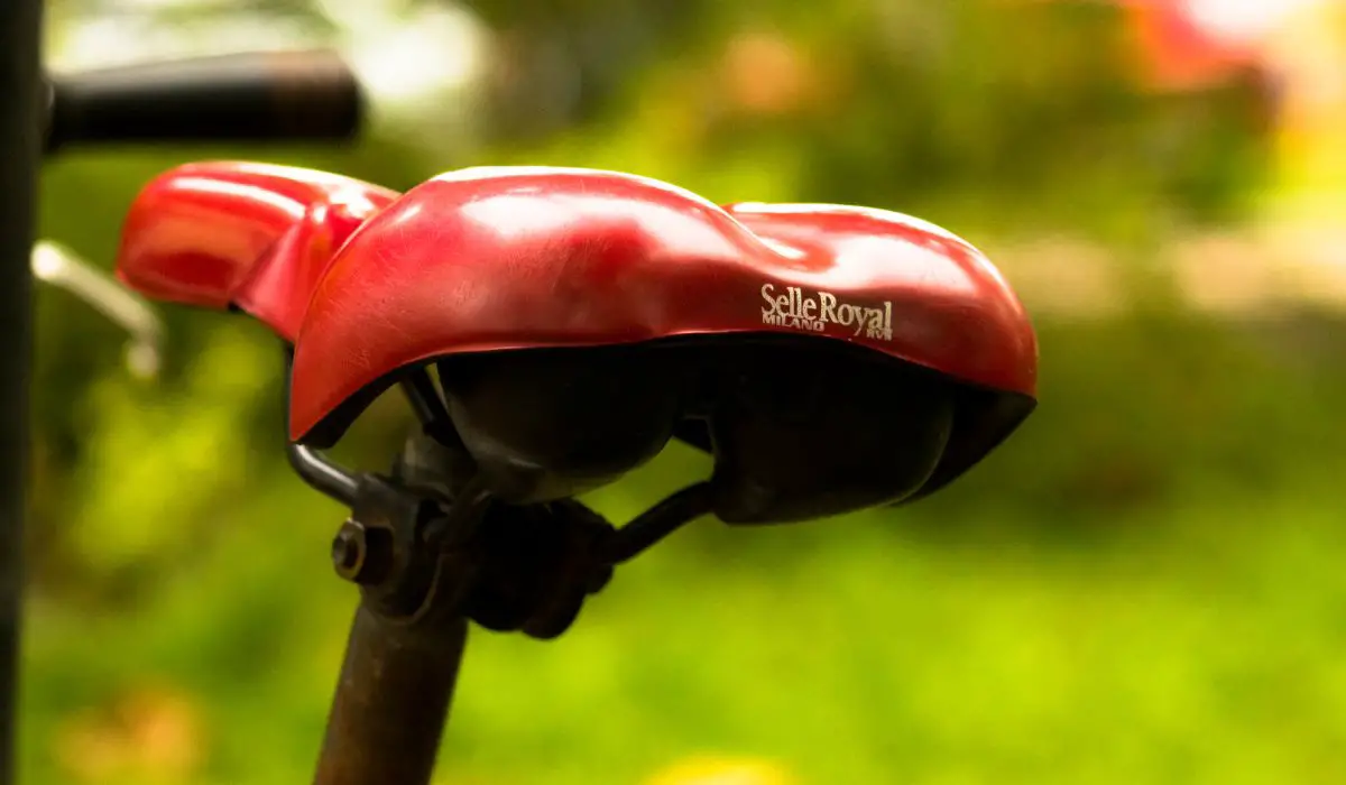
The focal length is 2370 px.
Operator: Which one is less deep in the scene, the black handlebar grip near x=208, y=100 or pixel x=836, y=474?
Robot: pixel x=836, y=474
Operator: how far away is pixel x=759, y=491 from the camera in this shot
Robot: around 69.3 cm
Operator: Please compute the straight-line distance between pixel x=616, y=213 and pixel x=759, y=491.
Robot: around 11.4 cm
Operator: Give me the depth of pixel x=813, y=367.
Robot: around 67.1 cm
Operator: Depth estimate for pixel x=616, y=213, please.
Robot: around 61.9 cm
